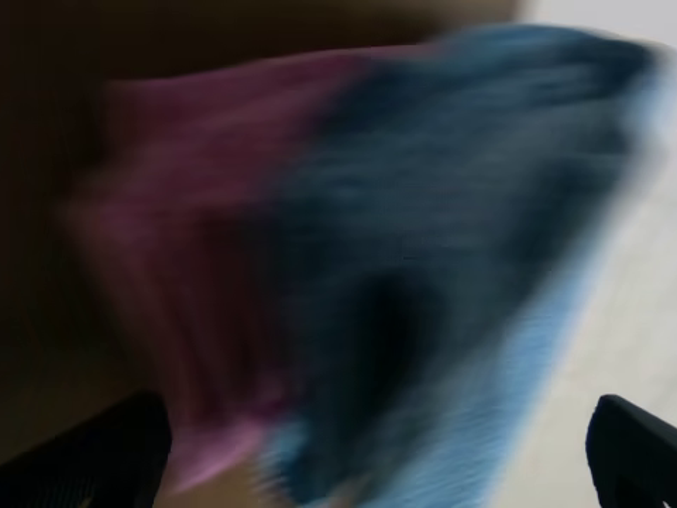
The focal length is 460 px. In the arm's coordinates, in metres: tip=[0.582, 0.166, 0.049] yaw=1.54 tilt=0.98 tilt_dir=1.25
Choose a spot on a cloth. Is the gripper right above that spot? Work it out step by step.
Cloth: pixel (209, 129)
Where the gripper would land: (273, 354)
Offset right in the image ≈ 0.012 m (measured parallel to the ground, though from here the point appears left of the landing spot)
Offset up in the image ≈ 0.046 m
Image right, in the arm's axes = (cos(yaw), sin(yaw)) = (cos(1.54), sin(1.54)) = (0.031, 1.000)
Image up, in the arm's axes = (-sin(yaw), cos(yaw)) = (-1.000, 0.031)
Move = offset right × image right + offset up × image up = 0.012 × (0.031, 1.000) + 0.046 × (-1.000, 0.031) = (-0.046, 0.013) m
Target = tip + move = (0.582, 0.166) + (-0.046, 0.013) = (0.536, 0.179) m
Length of the move = √((-0.046)² + 0.013²) = 0.048 m
Lined up (within 0.02 m)? 0.048 ≥ 0.02, so no
